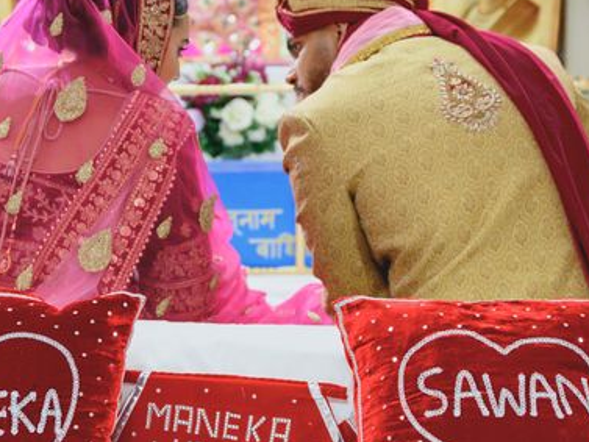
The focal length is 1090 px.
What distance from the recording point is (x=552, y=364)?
4.92ft

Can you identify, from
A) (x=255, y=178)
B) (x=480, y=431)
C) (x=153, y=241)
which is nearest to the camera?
(x=480, y=431)

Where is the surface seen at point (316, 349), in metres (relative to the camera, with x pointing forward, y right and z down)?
(1.85, 0.04, 0.22)

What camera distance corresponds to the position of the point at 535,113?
1871 mm

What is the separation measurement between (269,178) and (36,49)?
1.92 metres

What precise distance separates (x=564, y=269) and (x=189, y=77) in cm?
276

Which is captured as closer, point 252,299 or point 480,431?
point 480,431

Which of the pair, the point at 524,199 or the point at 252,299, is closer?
the point at 524,199

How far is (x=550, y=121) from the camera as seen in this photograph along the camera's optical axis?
1880mm

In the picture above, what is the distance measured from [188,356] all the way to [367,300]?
39 cm

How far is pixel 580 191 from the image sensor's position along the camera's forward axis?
187 cm

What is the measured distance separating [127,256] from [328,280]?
0.41m

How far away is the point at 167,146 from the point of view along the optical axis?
2.13 m

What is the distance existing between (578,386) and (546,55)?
2.64 feet

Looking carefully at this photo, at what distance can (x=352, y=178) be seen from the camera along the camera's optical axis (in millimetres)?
1844

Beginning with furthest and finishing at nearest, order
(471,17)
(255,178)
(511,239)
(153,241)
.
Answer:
(471,17) > (255,178) > (153,241) > (511,239)

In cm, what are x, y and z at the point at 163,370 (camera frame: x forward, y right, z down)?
(179, -22, 25)

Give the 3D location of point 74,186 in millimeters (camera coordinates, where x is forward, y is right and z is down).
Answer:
(2049, -417, -65)

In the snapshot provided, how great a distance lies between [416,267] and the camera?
1.84 meters

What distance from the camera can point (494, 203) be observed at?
184cm

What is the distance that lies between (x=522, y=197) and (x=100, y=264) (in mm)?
764

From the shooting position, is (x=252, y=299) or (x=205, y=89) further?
(x=205, y=89)

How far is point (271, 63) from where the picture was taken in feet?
19.3
